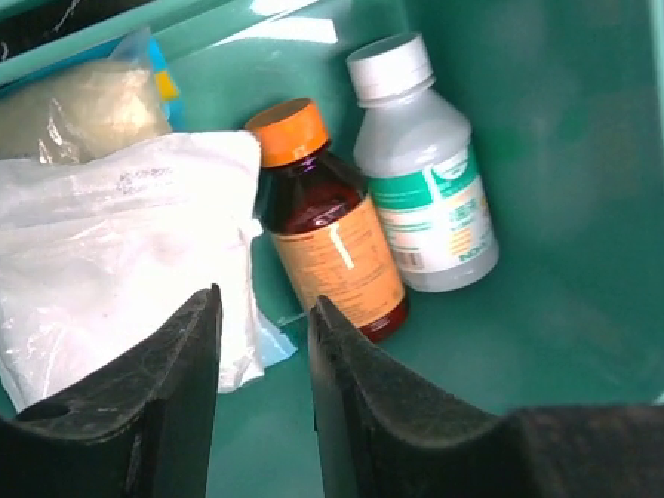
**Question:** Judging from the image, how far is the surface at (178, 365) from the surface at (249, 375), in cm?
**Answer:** 13.8 centimetres

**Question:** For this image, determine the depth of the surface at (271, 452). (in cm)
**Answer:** 20.9 centimetres

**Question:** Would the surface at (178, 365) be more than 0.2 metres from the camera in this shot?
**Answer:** no

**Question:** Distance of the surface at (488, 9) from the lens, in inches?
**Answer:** 7.5 inches

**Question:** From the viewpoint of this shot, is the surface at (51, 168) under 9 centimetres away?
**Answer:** no

